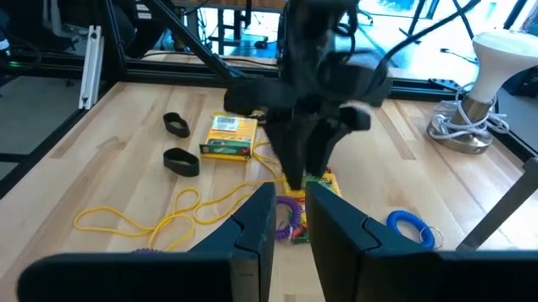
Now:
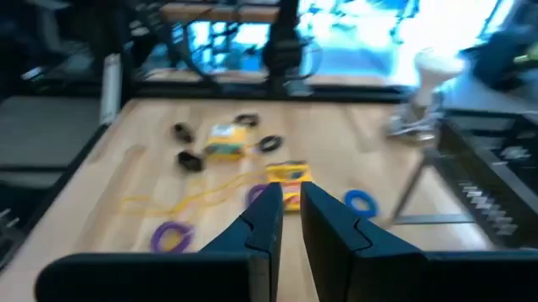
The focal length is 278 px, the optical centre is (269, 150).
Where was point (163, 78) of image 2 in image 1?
[160, 59]
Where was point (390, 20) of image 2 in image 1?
[405, 21]
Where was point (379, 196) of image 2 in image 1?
[430, 220]
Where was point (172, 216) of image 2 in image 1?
[151, 237]
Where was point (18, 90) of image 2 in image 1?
out of view
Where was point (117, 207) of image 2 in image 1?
[76, 221]
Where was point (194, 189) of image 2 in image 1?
[183, 199]
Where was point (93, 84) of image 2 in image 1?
[75, 62]
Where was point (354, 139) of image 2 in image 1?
[390, 142]
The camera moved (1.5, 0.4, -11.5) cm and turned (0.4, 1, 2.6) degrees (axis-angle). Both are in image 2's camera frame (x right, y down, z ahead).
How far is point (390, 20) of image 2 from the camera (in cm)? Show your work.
In image 1: (405, 21)
Lens distortion: small
With the camera's turn undone = (405, 21) rotated by (-0.4, -1, -2.6) degrees = (393, 19)
Shift in x = 393 - 390 = 3 px, too small to triangulate
Depth by eye ≈ 406.1 cm
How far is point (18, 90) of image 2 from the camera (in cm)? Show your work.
In image 1: out of view, so can't triangulate
Depth by eye ≈ 63.3 cm
